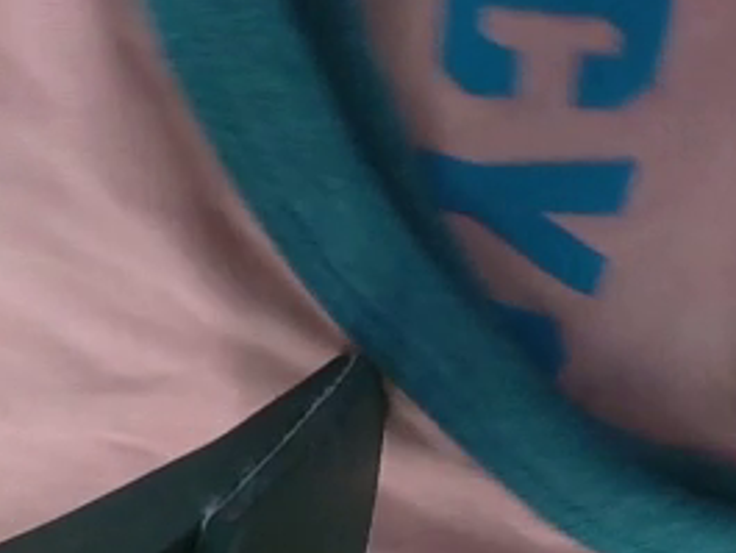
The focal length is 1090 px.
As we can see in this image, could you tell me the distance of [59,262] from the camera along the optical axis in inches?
5.79

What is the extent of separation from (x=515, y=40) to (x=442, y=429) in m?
0.054

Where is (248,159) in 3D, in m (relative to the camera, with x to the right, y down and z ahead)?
(-0.014, -0.014, 0.135)

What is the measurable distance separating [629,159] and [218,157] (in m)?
0.050

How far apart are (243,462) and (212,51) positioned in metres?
0.049

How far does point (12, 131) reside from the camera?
0.457ft

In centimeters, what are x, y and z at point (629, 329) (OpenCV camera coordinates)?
(3.6, 0.7, 14.7)

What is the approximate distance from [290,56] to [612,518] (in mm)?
77

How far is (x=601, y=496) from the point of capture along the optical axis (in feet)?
0.491

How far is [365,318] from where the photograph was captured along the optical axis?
0.143 metres

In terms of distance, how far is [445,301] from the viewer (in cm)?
14.1

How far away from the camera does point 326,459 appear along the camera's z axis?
11.9 centimetres

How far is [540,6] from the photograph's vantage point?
5.04 inches

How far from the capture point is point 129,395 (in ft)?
0.518

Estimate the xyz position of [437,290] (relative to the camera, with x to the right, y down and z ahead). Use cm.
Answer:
(0.9, 0.2, 14.1)

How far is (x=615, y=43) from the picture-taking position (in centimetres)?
12.8
